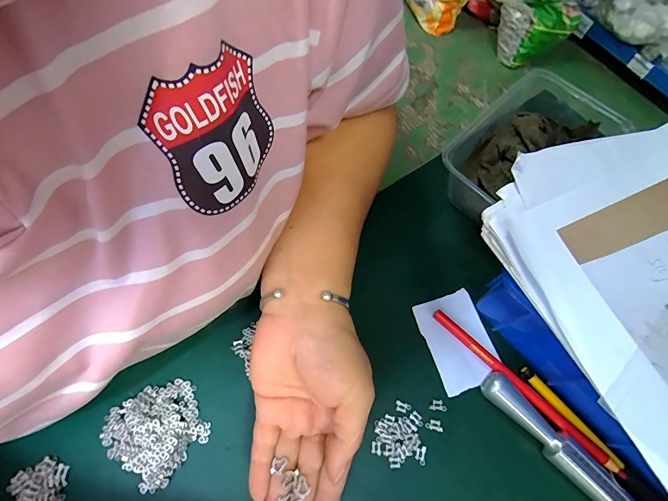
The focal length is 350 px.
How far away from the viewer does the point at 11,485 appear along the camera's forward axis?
24.3cm

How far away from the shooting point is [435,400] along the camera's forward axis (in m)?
0.277

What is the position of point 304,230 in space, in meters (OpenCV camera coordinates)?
(-0.020, -0.014, 0.239)

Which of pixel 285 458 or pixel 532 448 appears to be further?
pixel 532 448

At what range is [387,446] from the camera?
264mm

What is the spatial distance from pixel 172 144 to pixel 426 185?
26.2 centimetres

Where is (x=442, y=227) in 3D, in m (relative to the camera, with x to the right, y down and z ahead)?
(0.106, -0.022, 0.344)

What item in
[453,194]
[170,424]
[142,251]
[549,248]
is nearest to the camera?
[142,251]

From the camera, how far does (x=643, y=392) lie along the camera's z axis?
193mm

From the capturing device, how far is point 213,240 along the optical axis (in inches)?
6.93

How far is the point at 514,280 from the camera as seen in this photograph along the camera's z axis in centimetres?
22.3

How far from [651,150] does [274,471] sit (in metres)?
0.347

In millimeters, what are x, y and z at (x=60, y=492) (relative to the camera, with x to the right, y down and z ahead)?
(-189, 167, 243)

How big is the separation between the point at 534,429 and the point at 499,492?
5.1 centimetres

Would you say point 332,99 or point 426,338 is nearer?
point 332,99

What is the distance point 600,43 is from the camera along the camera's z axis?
1.865 meters

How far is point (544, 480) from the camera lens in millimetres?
257

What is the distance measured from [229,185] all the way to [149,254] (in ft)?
0.172

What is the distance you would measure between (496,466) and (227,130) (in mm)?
290

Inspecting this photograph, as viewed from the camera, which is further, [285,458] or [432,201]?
[432,201]

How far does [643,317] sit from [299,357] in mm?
206

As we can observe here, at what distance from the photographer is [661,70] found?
1496 mm

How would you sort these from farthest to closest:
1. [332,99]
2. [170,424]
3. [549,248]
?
1. [170,424]
2. [549,248]
3. [332,99]
